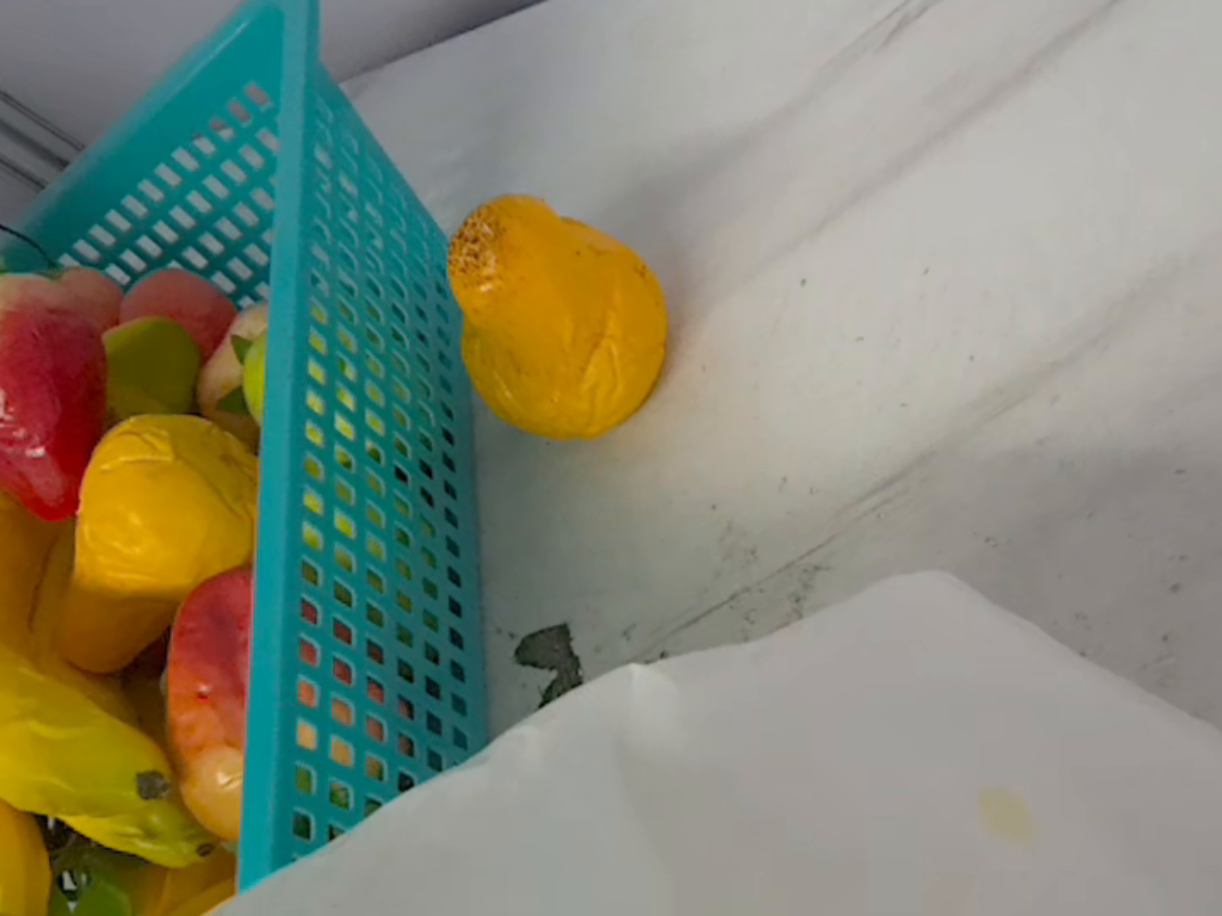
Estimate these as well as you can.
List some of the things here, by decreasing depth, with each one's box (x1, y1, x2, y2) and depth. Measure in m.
1. red apple: [121, 269, 236, 353]; 0.442 m
2. red apple: [165, 564, 255, 843]; 0.300 m

